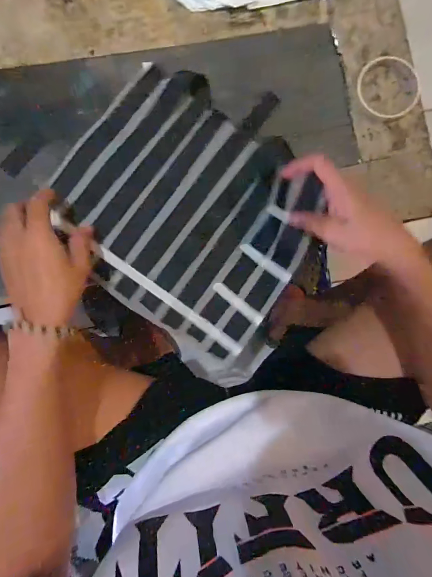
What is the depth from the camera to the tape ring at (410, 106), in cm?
48.1
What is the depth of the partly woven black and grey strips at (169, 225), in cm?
44.3
